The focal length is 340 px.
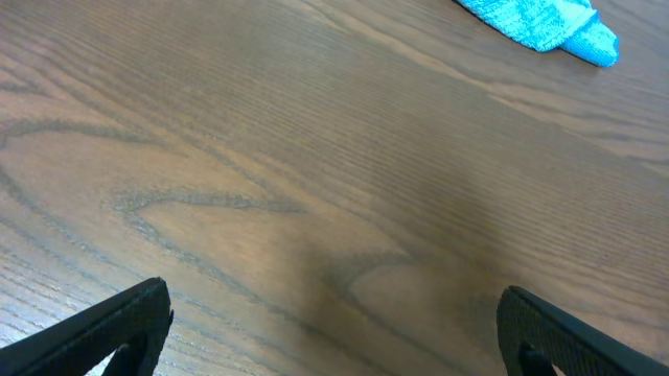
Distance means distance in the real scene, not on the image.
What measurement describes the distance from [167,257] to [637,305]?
328 mm

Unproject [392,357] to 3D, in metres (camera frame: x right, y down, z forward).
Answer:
(0.036, 0.102, 0.201)

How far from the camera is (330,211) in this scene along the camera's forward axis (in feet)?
0.764

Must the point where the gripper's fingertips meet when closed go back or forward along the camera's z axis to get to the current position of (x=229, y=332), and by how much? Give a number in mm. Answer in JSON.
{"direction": "forward", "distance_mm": 94}

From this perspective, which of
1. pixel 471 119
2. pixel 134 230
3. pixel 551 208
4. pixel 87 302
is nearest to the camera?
pixel 87 302

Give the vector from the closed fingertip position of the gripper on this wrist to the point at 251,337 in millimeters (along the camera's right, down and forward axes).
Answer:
(-45, 51, 96)

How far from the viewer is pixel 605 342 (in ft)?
0.208

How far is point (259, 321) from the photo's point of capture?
0.195 meters

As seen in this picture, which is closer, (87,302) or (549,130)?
(87,302)

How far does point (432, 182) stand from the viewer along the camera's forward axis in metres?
0.260

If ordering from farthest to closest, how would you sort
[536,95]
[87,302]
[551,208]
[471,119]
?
[536,95] > [471,119] > [551,208] > [87,302]

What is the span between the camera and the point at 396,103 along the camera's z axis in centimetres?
28.7

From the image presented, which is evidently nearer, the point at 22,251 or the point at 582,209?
the point at 22,251

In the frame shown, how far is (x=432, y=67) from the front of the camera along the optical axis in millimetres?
315

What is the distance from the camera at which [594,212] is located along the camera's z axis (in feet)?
0.911

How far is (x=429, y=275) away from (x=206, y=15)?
0.275m

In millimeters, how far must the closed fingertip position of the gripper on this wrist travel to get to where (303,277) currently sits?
119

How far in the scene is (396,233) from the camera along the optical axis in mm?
236

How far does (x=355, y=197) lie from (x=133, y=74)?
0.613ft

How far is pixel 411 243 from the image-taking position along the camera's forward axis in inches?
9.22

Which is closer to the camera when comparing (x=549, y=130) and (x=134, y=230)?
(x=134, y=230)

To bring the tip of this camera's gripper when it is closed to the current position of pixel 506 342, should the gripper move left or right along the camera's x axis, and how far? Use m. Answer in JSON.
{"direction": "right", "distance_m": 0.048}

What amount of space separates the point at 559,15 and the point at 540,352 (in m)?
0.389

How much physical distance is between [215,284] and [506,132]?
0.871 feet

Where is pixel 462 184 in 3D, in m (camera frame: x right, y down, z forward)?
(0.102, -0.002, 0.264)

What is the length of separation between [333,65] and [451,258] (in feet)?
0.603

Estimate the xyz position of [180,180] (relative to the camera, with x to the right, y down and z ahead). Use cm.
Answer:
(-9.9, -0.4, 22.1)
